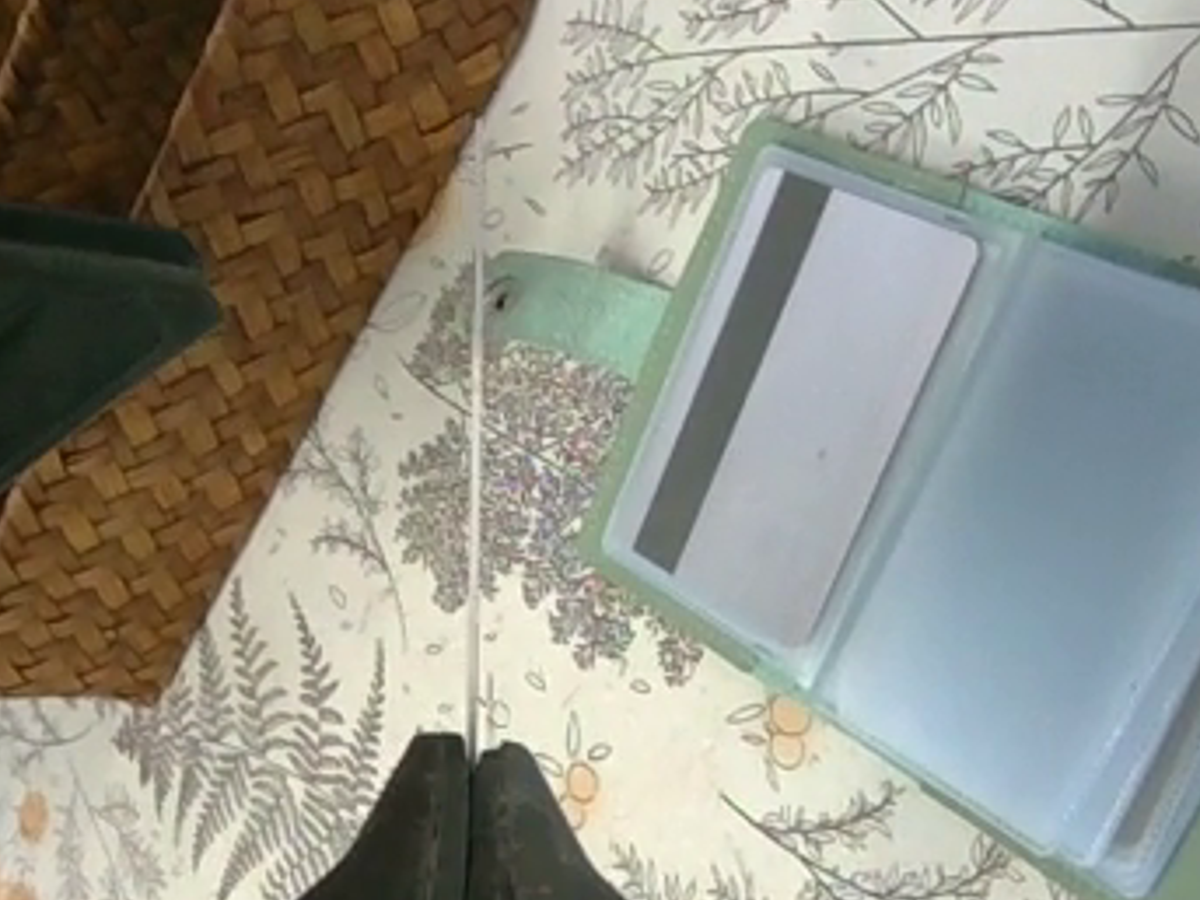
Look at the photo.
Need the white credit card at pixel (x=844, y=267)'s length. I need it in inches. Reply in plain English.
At its longest, the white credit card at pixel (x=844, y=267) measures roughly 3.6 in.

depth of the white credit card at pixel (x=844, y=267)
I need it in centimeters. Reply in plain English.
The white credit card at pixel (x=844, y=267) appears at a camera distance of 29.6 cm.

